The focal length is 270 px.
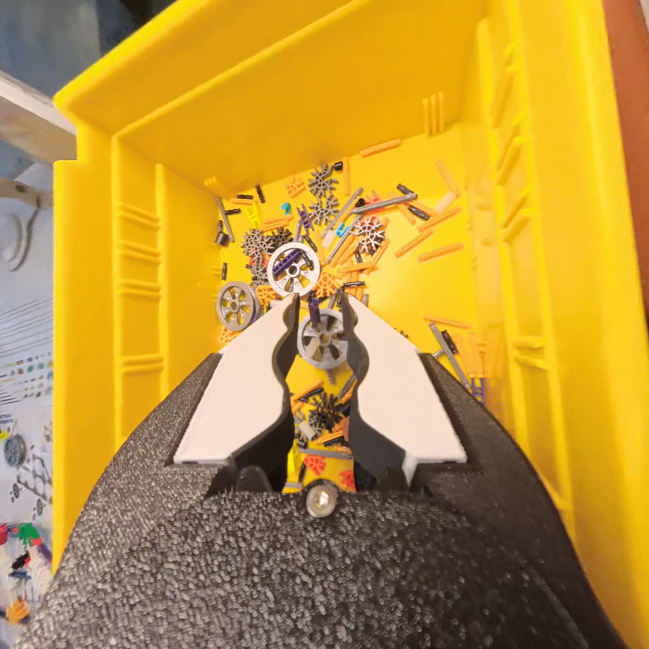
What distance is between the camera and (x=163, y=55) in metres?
0.122

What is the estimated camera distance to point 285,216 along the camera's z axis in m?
0.198

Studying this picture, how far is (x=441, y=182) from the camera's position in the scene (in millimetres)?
161

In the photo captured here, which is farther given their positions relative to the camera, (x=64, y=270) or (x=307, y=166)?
(x=307, y=166)

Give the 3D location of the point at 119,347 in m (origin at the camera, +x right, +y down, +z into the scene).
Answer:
(-0.116, 0.013, 0.154)

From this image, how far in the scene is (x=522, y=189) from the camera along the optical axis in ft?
0.288

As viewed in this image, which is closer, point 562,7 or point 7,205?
point 562,7

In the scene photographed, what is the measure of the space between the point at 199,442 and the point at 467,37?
187mm

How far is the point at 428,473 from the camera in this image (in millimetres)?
60

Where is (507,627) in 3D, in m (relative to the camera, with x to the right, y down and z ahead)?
(0.026, 0.042, 0.038)

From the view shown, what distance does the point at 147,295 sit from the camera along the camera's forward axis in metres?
0.169

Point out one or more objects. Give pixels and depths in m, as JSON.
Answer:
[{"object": "yellow bin", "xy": [245, 116], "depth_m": 0.152}]

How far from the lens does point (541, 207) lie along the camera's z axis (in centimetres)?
8.0

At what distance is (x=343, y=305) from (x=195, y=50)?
130 mm

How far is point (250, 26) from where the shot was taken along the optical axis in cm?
11.2

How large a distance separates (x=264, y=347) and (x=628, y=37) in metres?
0.163

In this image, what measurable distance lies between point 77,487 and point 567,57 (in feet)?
0.787

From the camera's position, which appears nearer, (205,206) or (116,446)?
(116,446)
